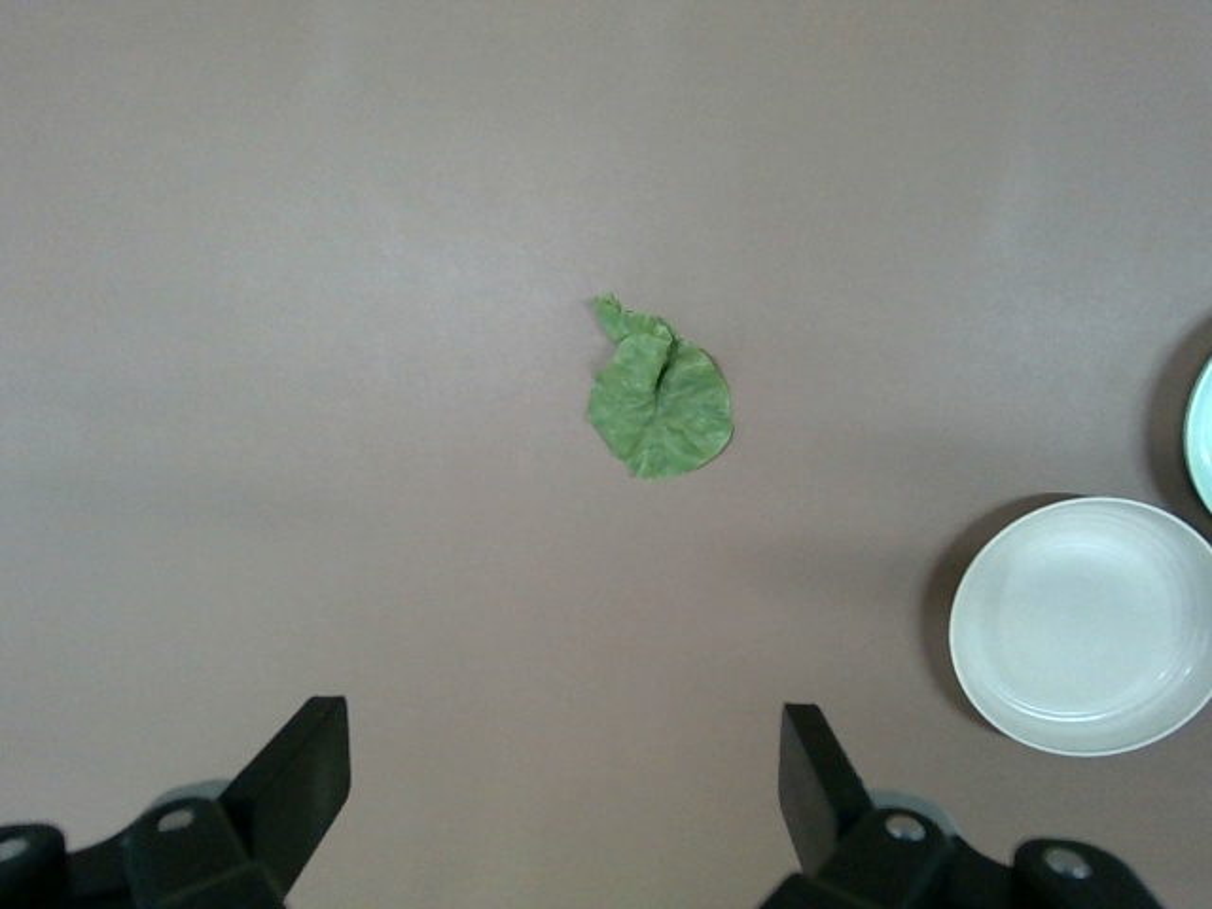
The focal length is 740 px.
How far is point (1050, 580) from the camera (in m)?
0.545
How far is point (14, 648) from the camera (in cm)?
66.0
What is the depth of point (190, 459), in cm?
61.7
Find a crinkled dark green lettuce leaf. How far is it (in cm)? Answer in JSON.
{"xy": [658, 402], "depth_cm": 56.4}
